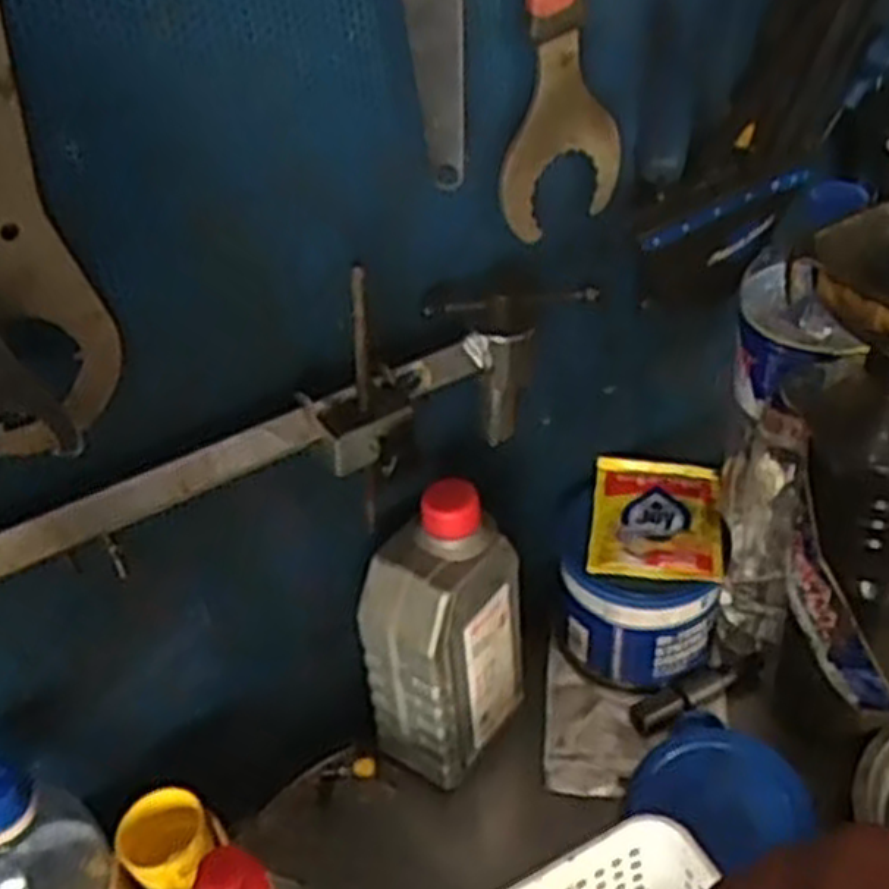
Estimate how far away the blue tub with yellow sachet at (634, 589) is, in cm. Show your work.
Edges: (641, 459), (641, 693)
Physical size ≈ 14.9 cm
Size in pixels = 693 - 459 = 234 px
Focal length ≈ 1090 px
Depth = focal length * physical size / size in pixels = 1090 * 14.9 / 234 = 69.4 cm
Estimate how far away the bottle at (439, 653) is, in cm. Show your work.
Edges: (445, 478), (445, 791)
Physical size ≈ 17.3 cm
Size in pixels = 791 - 478 = 313 px
Depth = focal length * physical size / size in pixels = 1090 * 17.3 / 313 = 60.2 cm
